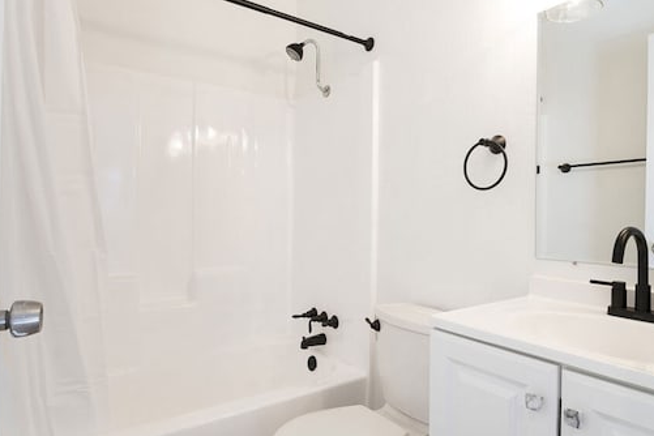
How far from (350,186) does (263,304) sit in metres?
1.03

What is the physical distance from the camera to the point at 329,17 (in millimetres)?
2313

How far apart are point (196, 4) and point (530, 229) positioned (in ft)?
7.35

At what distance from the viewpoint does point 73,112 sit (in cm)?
145

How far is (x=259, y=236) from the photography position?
8.37 feet

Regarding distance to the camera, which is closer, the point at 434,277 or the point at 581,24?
the point at 581,24

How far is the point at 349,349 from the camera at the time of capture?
6.73 feet

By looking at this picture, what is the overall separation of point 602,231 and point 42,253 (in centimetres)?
180

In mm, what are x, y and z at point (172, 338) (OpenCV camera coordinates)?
(-864, 680, 2225)

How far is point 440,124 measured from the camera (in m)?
1.59

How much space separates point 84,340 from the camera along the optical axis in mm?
1461

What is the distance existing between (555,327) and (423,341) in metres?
0.46

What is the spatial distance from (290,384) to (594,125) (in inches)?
78.9

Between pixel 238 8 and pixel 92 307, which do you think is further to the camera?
pixel 238 8

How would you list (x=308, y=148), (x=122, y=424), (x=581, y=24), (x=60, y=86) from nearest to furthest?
(x=581, y=24) < (x=60, y=86) < (x=122, y=424) < (x=308, y=148)

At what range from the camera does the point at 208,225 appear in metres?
2.36

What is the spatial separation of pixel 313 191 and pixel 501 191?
126cm

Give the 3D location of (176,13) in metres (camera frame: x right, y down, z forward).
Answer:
(-0.87, -1.19, 2.30)

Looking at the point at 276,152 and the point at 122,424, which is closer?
the point at 122,424

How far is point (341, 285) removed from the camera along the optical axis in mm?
2146

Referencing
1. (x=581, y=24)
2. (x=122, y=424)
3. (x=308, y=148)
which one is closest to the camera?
(x=581, y=24)

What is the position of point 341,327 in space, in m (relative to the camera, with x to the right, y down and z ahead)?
(0.08, 0.59, 2.11)

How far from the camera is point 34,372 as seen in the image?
1351 millimetres
